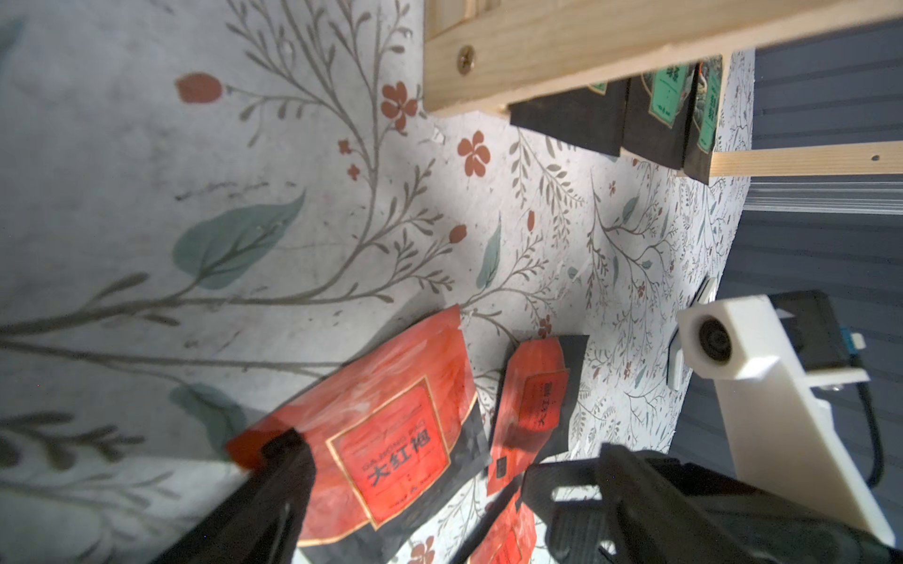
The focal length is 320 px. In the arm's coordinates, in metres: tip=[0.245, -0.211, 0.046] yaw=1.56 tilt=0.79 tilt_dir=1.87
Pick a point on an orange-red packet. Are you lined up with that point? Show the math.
Orange-red packet: at (390, 424)
Where the gripper would land, going straight down: (396, 414)
Gap right in the picture ≈ -0.002 m
Gap up in the picture ≈ -0.003 m
Picture right, in the arm's axes = (cos(yaw), sin(yaw)) = (cos(1.56), sin(1.56)) = (0.011, 1.000)
Picture up, in the arm's axes = (-sin(yaw), cos(yaw)) = (-1.000, 0.011)
Move = gap right × picture right + gap up × picture up = -0.002 × (0.011, 1.000) + (-0.003) × (-1.000, 0.011) = (0.003, -0.002) m
Goal = tip + move = (0.245, -0.211) + (0.003, -0.002) = (0.248, -0.213) m
Length of the move = √(0.003² + (-0.002)²) = 0.004 m
Lined up (within 0.02 m)? 0.004 < 0.02, so yes
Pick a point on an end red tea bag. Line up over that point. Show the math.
End red tea bag: at (541, 386)
Where the gripper would land, going straight down: (396, 414)
Gap right in the picture ≈ 0.095 m
Gap up in the picture ≈ -0.028 m (measured in the arm's xy plane; from this camera angle, the point appears above the landing spot)
Picture right, in the arm's axes = (cos(yaw), sin(yaw)) = (cos(1.56), sin(1.56)) = (0.011, 1.000)
Picture up, in the arm's axes = (-sin(yaw), cos(yaw)) = (-1.000, 0.011)
Move = gap right × picture right + gap up × picture up = 0.095 × (0.011, 1.000) + (-0.028) × (-1.000, 0.011) = (0.029, 0.095) m
Goal = tip + move = (0.245, -0.211) + (0.029, 0.095) = (0.274, -0.116) m
Length of the move = √(0.029² + 0.095²) = 0.099 m
Lined up to begin with (within 0.02 m)? 0.099 ≥ 0.02, so no
